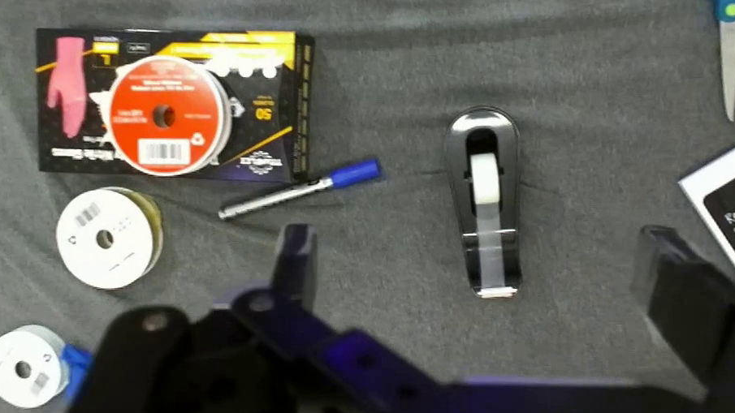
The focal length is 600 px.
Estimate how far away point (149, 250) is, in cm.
59.0
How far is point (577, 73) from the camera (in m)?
0.536
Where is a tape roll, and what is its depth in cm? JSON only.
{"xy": [28, 369], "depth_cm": 62.5}
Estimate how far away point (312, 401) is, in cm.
9.4
